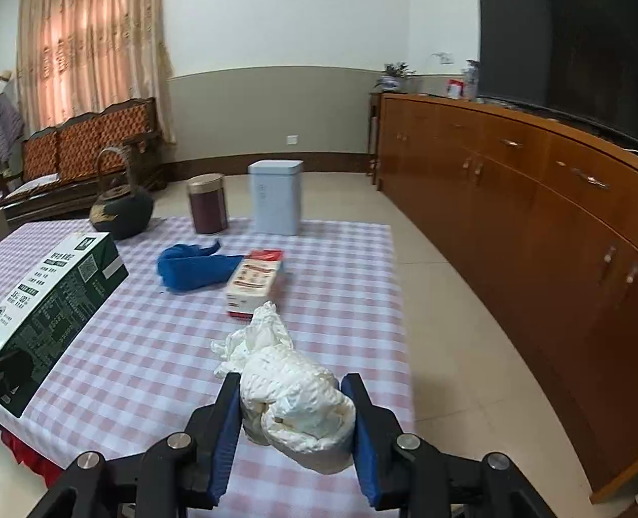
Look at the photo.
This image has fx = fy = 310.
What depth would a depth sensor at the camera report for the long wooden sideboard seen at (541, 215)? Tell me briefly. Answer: Close to 79.0 centimetres.
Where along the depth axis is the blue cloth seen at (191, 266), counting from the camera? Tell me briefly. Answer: I'd say 38.6 centimetres.
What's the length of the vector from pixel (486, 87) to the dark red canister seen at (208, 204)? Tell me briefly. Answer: Best guess: 153.5 centimetres.
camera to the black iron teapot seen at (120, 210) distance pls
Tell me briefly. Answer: It's 50.4 centimetres away.
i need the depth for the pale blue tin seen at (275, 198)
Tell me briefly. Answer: Maybe 51.1 centimetres.
